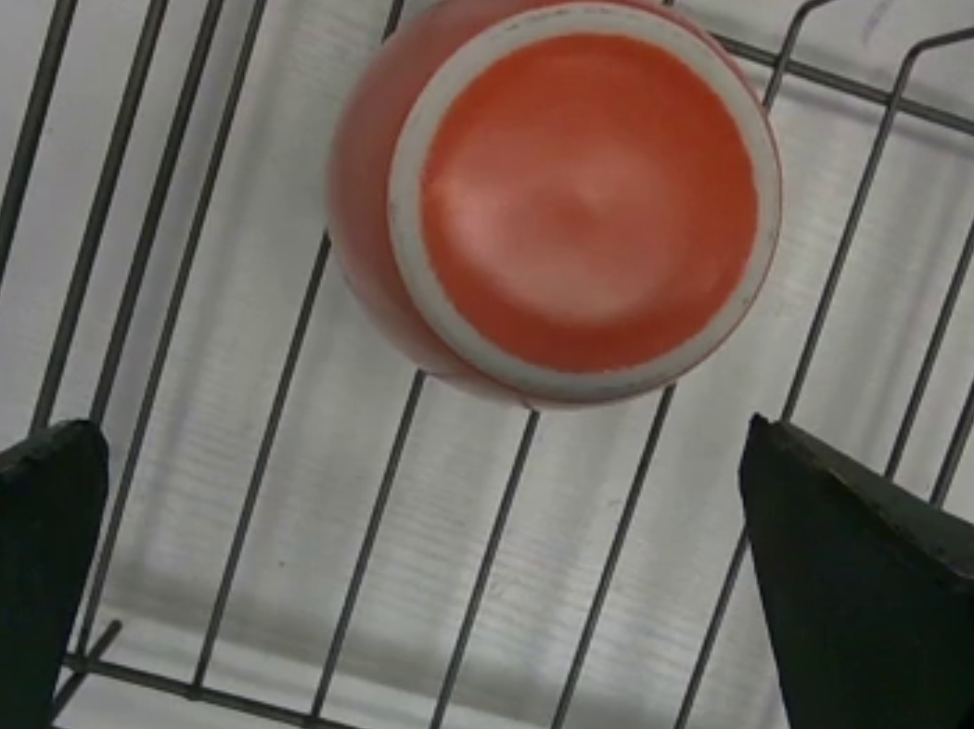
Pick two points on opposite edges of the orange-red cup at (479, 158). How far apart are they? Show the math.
Real size ~ 6.2 cm
Endpoints: (336, 250), (691, 25)
Size in the image = sqrt((691 - 336)**2 + (250 - 25)**2) = 420 px
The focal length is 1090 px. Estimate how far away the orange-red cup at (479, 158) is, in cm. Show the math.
Distance = focal length * real size / size in the image = 1090 * 6.2 / 420 = 16.1 cm
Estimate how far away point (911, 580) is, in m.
0.094
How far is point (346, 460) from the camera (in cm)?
28.7
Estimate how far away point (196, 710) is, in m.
0.292
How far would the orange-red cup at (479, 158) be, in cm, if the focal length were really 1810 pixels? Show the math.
Distance = focal length * real size / size in the image = 1810 * 6.2 / 420 = 26.7 cm
